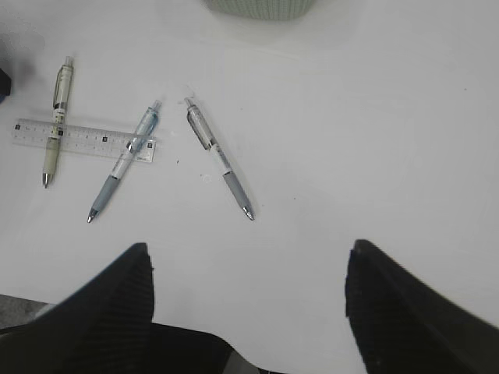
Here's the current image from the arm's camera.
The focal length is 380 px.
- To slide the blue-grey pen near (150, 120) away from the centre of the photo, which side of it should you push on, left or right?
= right
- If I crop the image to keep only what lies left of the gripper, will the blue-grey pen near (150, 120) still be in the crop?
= yes
